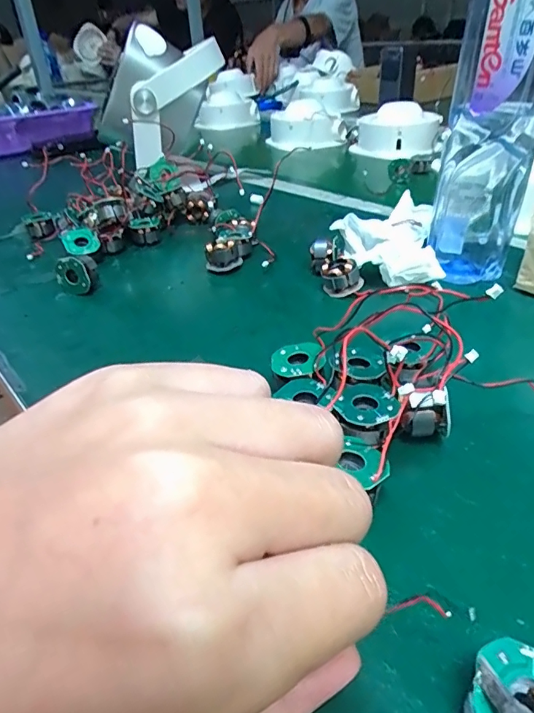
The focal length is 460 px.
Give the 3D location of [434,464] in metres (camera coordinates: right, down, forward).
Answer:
(0.079, 0.051, 0.219)

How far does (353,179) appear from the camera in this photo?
84.7 centimetres

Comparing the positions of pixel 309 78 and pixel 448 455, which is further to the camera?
pixel 309 78

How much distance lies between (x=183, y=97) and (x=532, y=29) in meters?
0.38

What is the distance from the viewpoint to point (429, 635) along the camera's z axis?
0.16m

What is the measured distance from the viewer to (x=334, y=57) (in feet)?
3.78

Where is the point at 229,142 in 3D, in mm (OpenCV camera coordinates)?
(-85, -487, 1059)

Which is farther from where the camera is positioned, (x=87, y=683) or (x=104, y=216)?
(x=104, y=216)

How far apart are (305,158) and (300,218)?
34.9 centimetres

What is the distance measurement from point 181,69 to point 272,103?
0.72m

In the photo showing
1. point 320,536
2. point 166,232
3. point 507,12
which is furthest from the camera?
point 166,232

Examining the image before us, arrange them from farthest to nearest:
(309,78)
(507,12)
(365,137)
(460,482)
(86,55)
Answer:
(86,55) > (309,78) > (365,137) > (507,12) > (460,482)

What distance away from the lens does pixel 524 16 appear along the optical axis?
10.53 inches

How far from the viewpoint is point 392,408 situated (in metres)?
0.22

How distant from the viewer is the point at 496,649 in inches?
5.40

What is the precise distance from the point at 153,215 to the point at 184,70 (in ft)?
0.58

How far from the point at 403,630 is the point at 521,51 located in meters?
0.32

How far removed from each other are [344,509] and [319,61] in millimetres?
1299

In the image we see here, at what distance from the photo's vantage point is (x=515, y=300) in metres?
0.34

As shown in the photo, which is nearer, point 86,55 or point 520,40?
point 520,40

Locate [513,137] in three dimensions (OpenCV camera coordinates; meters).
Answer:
(0.165, -0.146, 0.311)

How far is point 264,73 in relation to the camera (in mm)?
1208

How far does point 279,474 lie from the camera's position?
0.08 metres
